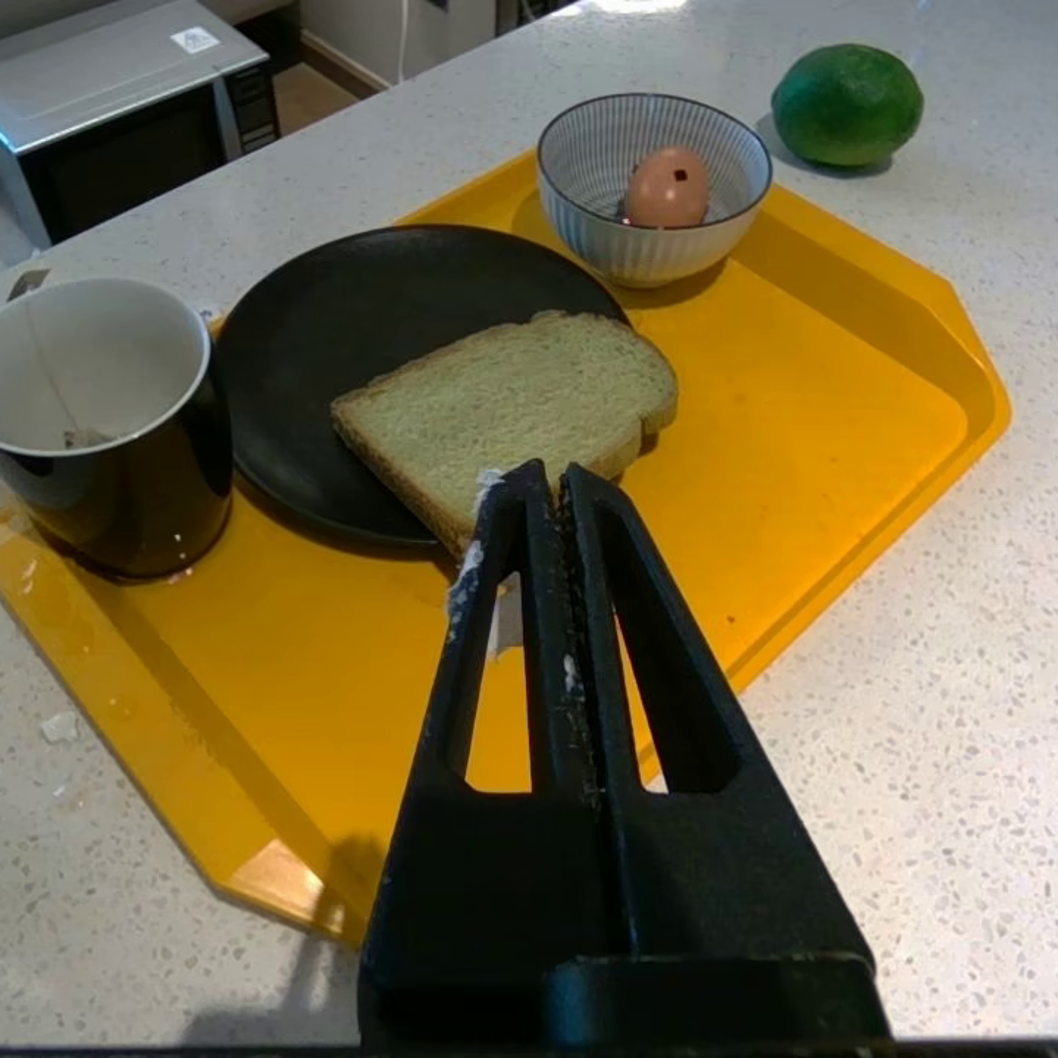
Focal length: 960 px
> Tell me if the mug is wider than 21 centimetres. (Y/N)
N
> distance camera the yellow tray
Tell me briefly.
Roughly 37.7 centimetres from the viewpoint.
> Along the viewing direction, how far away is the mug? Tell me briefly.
The camera is 38.1 centimetres from the mug.
